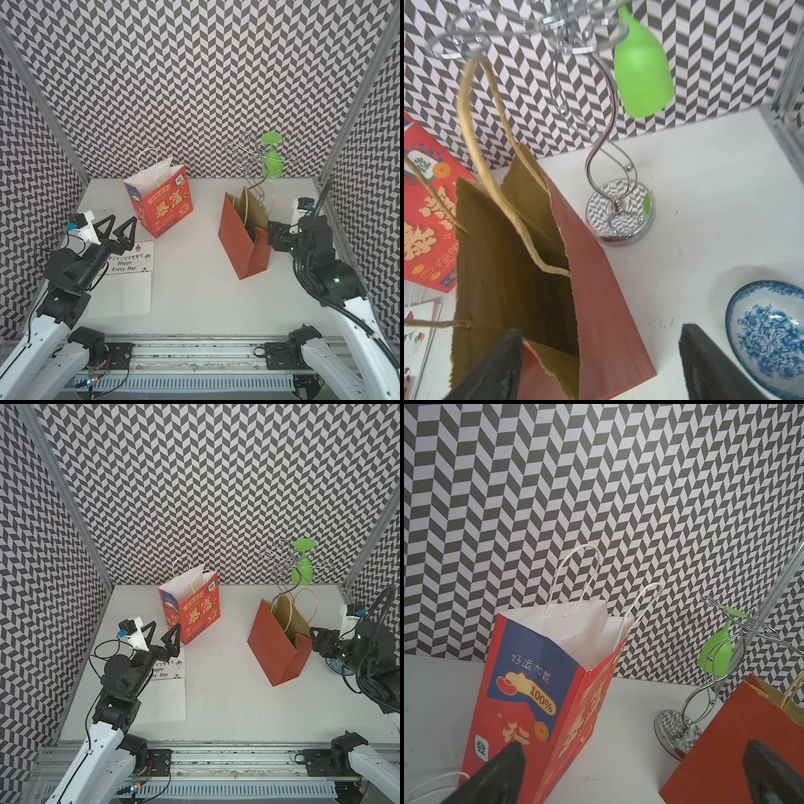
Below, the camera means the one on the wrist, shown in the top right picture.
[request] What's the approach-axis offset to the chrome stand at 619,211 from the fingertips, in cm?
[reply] About 33.3 centimetres.
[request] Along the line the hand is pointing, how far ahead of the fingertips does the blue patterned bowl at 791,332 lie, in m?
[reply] About 0.128 metres.
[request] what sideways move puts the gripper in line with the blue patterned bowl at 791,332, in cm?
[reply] Right by 25.1 centimetres.
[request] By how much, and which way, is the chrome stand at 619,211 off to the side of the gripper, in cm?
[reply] Right by 5.8 centimetres.
